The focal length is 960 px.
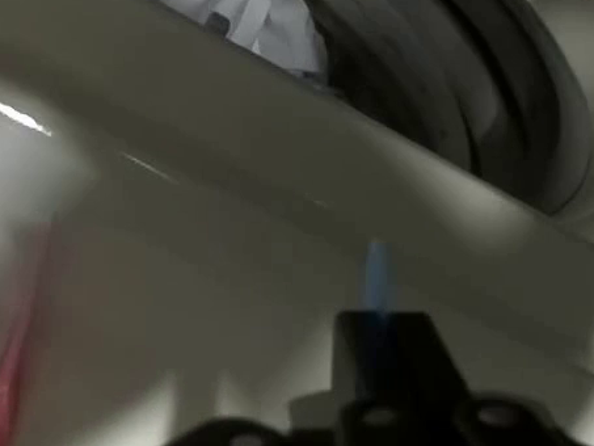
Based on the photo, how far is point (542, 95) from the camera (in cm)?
69.8

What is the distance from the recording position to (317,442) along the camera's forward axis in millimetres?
131

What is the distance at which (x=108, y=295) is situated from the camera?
1.117 feet

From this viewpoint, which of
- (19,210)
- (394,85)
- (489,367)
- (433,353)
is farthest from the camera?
(394,85)

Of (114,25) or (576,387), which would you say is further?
(576,387)

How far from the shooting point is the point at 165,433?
0.357 m

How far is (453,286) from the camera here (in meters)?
0.376

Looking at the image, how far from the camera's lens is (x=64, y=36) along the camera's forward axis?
32.6cm

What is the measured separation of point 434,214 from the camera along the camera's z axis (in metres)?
0.377

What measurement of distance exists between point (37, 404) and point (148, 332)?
0.051 metres

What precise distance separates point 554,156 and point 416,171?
26.6cm

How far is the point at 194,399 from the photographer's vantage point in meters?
0.355

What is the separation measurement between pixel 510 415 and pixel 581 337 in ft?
0.912

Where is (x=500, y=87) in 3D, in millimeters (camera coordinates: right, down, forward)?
(154, -104, 758)

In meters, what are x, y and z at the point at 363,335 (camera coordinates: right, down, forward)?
(0.011, 0.018, 0.158)

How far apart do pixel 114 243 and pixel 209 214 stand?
0.035 m

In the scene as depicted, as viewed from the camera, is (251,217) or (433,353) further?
(251,217)

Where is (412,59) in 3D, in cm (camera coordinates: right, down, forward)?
(9.4, -13.5, 81.6)

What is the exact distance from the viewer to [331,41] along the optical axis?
33.72 inches

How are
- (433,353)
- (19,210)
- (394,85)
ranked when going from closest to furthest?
1. (433,353)
2. (19,210)
3. (394,85)

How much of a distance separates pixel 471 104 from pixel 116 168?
1.635ft

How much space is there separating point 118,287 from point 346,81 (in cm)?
55.1

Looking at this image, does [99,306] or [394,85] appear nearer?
[99,306]
